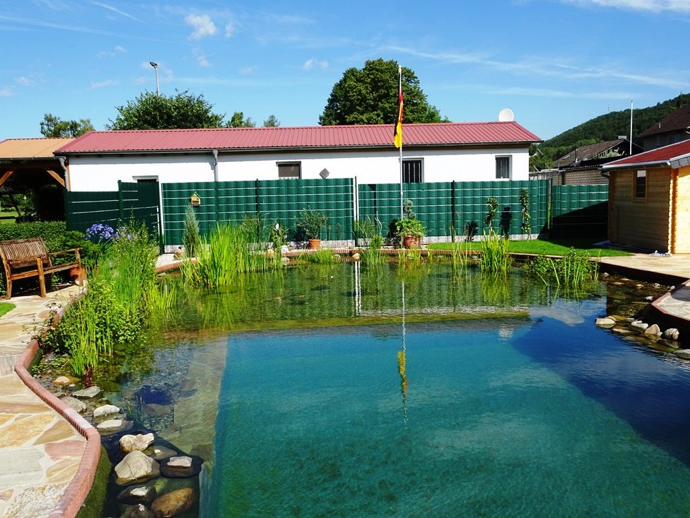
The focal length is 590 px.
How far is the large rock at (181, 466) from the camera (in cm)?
378.5
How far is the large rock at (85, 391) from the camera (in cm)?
506.2
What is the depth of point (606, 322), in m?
7.223
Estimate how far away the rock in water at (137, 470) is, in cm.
371.3
